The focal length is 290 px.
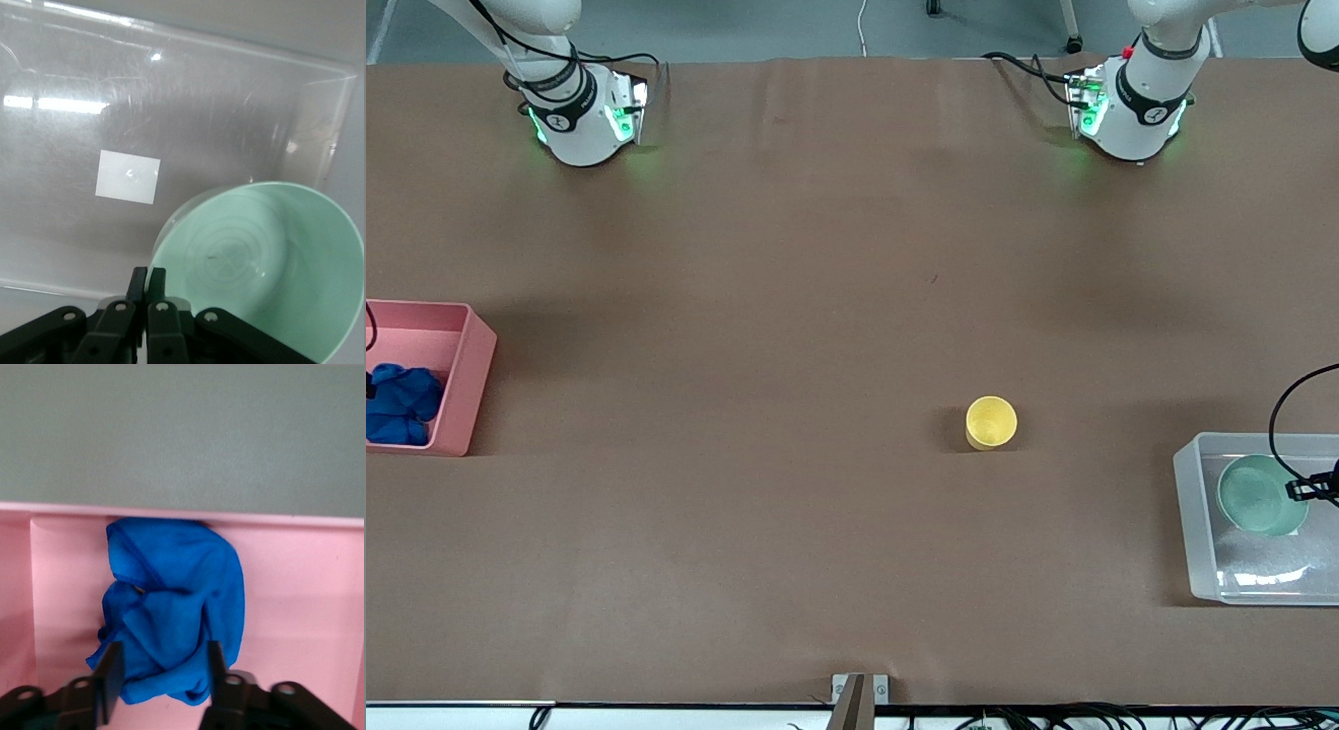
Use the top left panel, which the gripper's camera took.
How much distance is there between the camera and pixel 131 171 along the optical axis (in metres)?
0.22

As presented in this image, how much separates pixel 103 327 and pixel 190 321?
0.04 meters

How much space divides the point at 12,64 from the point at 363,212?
0.952 ft

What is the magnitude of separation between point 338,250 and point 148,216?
0.432ft

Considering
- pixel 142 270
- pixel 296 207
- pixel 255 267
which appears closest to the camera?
pixel 142 270

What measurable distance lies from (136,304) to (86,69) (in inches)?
6.30

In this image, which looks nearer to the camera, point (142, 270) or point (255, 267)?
point (142, 270)

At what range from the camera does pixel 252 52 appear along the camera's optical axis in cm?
21.0

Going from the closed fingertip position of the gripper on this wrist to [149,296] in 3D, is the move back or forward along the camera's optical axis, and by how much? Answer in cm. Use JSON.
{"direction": "back", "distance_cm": 3.4}

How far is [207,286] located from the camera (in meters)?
0.21

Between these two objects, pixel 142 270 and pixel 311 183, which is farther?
pixel 311 183

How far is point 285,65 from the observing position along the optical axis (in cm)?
21.4

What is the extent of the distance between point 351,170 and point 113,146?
187 millimetres

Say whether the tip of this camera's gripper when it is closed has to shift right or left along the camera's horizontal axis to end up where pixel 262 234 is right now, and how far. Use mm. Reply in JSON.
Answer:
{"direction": "right", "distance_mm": 76}

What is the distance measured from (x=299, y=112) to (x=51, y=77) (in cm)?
18.2

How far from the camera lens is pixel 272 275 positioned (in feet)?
0.71

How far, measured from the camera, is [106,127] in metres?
0.21

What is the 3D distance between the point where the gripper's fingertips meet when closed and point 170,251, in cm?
4.1

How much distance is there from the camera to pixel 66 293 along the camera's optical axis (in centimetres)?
23.9

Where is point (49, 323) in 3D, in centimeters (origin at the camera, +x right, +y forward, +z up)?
(-4.7, 10.2, -5.1)

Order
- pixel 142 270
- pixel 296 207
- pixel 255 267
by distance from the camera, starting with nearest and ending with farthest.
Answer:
pixel 142 270
pixel 296 207
pixel 255 267

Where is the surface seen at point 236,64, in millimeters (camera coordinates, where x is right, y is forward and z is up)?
(39, 211, 83)

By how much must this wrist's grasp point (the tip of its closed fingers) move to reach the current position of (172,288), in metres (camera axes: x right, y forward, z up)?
(0.012, 0.039, -0.010)

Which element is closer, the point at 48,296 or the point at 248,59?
the point at 248,59

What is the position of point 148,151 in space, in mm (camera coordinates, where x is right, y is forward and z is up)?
(-25, 219, 23)

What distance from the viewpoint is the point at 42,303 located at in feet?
0.78

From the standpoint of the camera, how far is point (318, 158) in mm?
233
